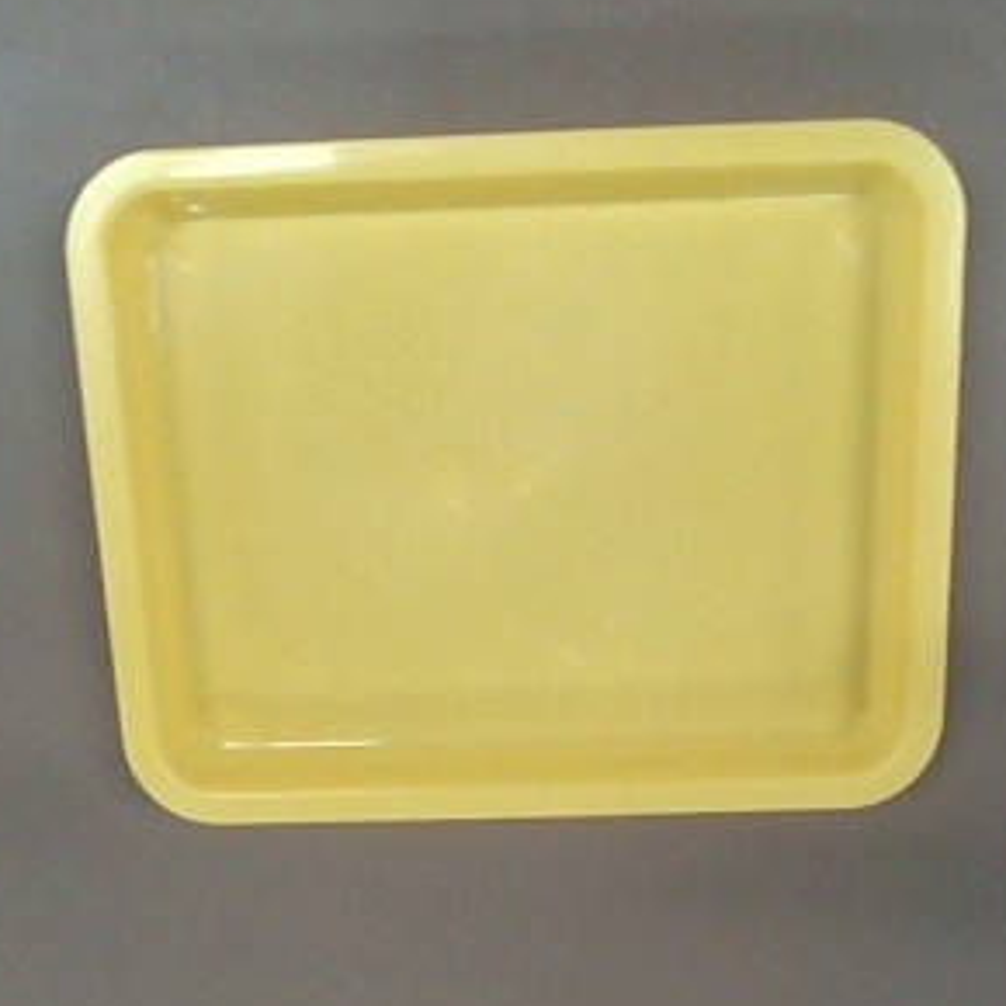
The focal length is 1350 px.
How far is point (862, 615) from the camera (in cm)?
55.6
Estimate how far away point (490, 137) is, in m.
0.510
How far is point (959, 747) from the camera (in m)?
0.566
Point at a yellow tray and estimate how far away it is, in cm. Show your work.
Pixel: (522, 456)
Edge pixels: (95, 487), (952, 460)
Span in the image = sqrt((952 - 95)^2 + (487 - 460)^2) = 857 px
Physical span: about 33.2 cm
Distance = focal length * physical span / span in the image = 1350 * 33.2 / 857 = 52.3 cm
